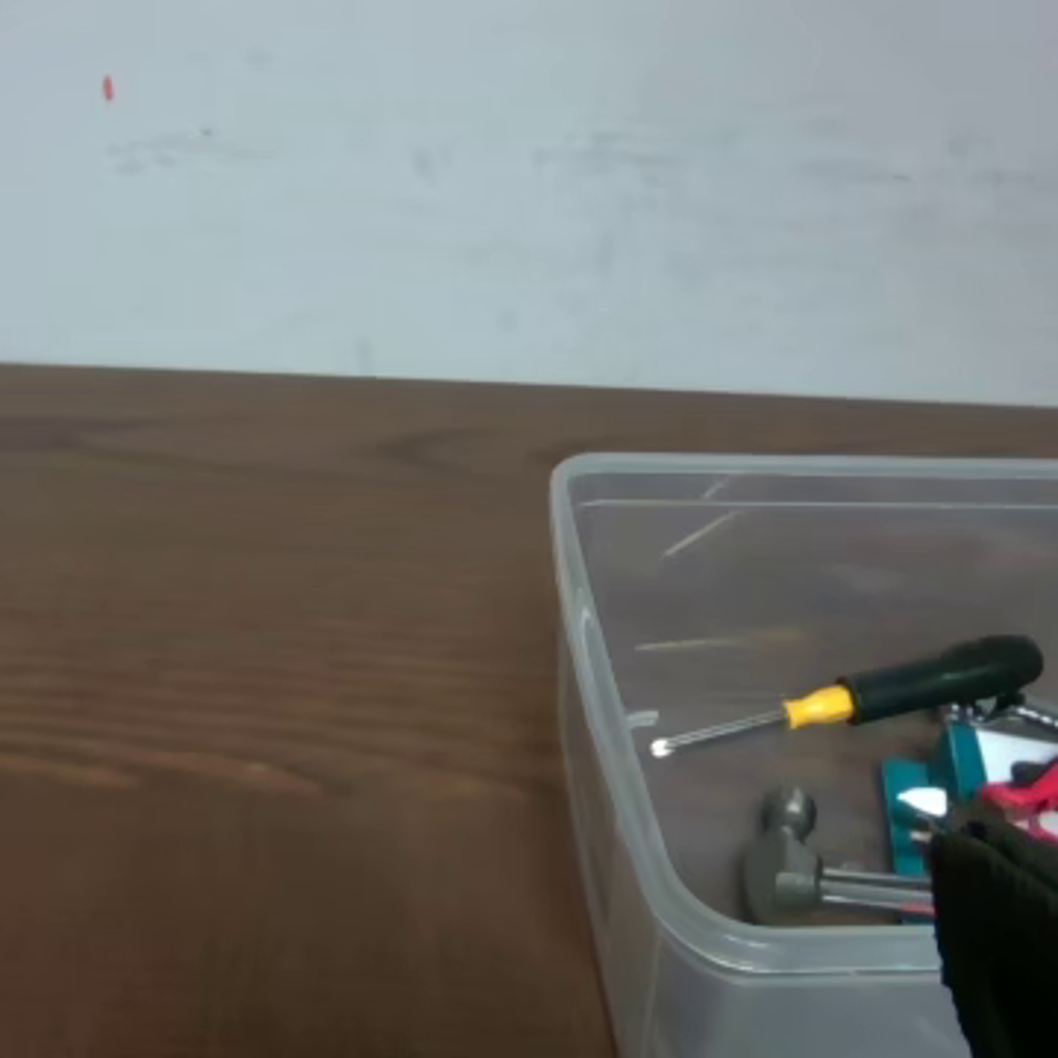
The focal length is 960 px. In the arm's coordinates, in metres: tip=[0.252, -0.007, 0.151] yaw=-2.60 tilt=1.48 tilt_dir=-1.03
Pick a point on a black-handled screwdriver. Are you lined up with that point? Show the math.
Black-handled screwdriver: pixel (988, 665)
Spot straight below the gripper: below the picture
Gap right in the picture ≈ 0.193 m
Gap up in the picture ≈ 0.204 m
Picture right, in the arm's axes = (cos(yaw), sin(yaw)) = (cos(-2.60), sin(-2.60)) = (-0.857, -0.516)
Picture up, in the arm's axes = (-sin(yaw), cos(yaw)) = (0.516, -0.857)
Move = gap right * picture right + gap up * picture up = 0.193 * (-0.857, -0.516) + 0.204 * (0.516, -0.857) = (-0.060, -0.274) m
Target = tip + move = (0.252, -0.007) + (-0.060, -0.274) = (0.192, -0.281) m
Length of the move = sqrt((-0.060)^2 + (-0.274)^2) = 0.280 m
Lined up (within 0.02 m)? 0.280 >= 0.02, so no
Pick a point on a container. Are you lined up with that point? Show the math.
Container: pixel (768, 574)
Spot straight below the gripper: below the picture
Gap right in the picture ≈ 0.114 m
Gap up in the picture ≈ 0.231 m
Picture right, in the arm's axes = (cos(yaw), sin(yaw)) = (cos(-2.60), sin(-2.60)) = (-0.857, -0.516)
Picture up, in the arm's axes = (-sin(yaw), cos(yaw)) = (0.516, -0.857)
Move = gap right * picture right + gap up * picture up = 0.114 * (-0.857, -0.516) + 0.231 * (0.516, -0.857) = (0.021, -0.257) m
Target = tip + move = (0.252, -0.007) + (0.021, -0.257) = (0.273, -0.264) m
Length of the move = sqrt(0.021^2 + (-0.257)^2) = 0.258 m
Lined up (within 0.02 m)? 0.258 >= 0.02, so no
